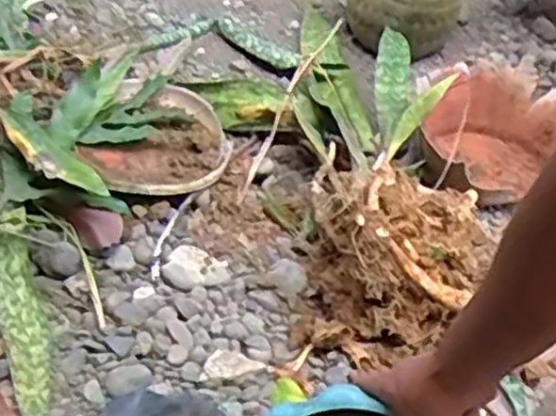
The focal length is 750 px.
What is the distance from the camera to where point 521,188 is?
1098mm

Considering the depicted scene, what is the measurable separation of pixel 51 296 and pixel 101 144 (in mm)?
245

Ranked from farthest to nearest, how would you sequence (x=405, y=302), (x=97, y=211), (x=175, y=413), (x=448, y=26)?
1. (x=448, y=26)
2. (x=97, y=211)
3. (x=405, y=302)
4. (x=175, y=413)

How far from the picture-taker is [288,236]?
3.412 feet

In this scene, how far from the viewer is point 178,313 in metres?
0.911

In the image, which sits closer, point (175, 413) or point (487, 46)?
point (175, 413)

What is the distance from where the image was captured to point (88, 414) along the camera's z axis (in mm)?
824

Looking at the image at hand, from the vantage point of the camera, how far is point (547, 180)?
37.8cm

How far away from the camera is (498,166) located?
1144 millimetres

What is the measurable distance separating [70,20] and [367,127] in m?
0.599

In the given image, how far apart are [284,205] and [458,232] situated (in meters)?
0.246

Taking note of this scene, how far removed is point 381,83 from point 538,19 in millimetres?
477

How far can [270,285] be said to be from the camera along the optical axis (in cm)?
95.4

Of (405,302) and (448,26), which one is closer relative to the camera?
(405,302)

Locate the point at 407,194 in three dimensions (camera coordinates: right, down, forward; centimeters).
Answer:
(15.9, -1.7, 93.5)

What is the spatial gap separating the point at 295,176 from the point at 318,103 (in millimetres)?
125

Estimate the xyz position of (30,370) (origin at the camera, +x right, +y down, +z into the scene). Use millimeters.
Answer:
(-284, 187, 853)

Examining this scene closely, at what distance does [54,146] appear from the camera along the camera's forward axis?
3.347 feet

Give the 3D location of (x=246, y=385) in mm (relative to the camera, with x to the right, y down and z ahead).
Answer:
(-36, 201, 849)

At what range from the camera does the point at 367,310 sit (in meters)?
0.868

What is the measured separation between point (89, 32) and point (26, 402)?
74.8 centimetres

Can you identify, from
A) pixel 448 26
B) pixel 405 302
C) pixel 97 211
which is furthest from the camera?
pixel 448 26

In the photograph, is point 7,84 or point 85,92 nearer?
point 85,92
